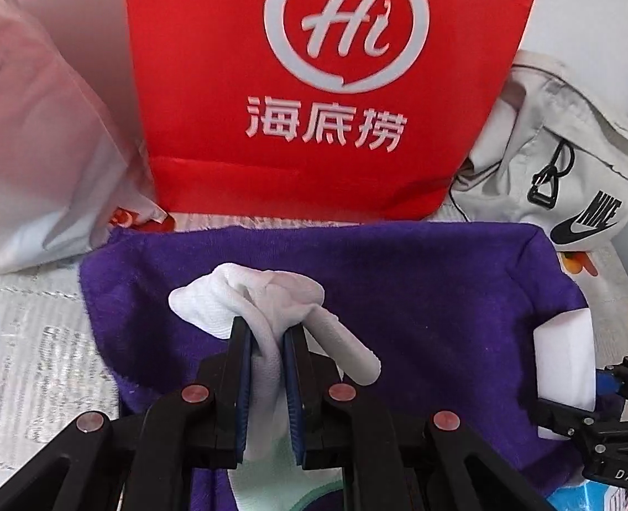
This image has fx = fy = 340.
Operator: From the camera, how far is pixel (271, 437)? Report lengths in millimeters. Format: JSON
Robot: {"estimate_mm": 114}
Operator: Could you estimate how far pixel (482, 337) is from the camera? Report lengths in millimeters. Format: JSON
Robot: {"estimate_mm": 232}
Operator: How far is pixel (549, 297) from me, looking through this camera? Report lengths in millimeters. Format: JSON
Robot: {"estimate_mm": 236}
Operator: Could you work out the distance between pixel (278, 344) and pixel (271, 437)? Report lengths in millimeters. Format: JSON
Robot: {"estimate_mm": 38}
